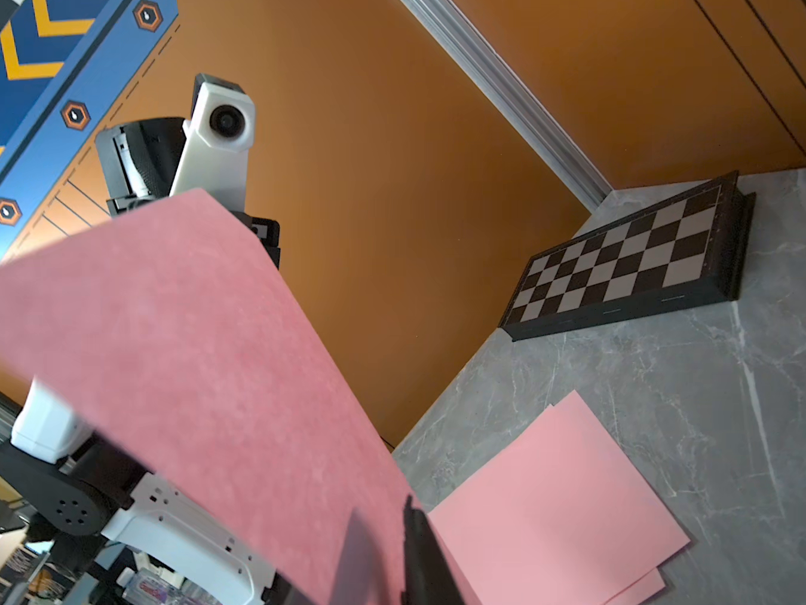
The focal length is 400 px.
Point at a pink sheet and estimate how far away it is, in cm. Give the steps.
Location: (568, 515)
Opposite edges: (493, 458), (607, 602)
Span in the image = sqrt((607 - 493)**2 + (602 - 458)**2) = 184 px
Actual span ~ 20.3 cm
Distance = focal length * actual span / span in the image = 400 * 20.3 / 184 = 44.1 cm
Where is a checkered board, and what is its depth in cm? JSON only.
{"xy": [659, 261], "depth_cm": 47.3}
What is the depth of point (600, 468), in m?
0.41
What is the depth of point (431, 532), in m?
0.08
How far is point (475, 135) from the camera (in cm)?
75.8
